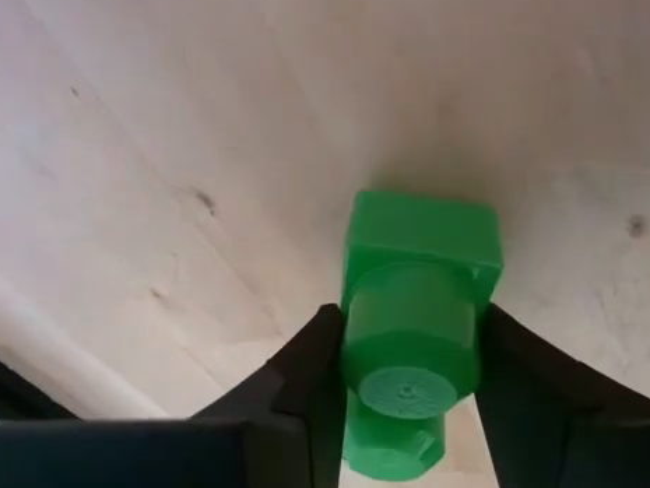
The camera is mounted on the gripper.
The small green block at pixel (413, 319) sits 8 centimetres from the camera.
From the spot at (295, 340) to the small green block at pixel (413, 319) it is 2 centimetres.
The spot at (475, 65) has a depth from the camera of 8 centimetres.
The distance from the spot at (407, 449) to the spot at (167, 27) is 10 centimetres.
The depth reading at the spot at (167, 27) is 9 centimetres.
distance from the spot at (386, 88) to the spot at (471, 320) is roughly 5 centimetres
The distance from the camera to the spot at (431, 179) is 9 centimetres.
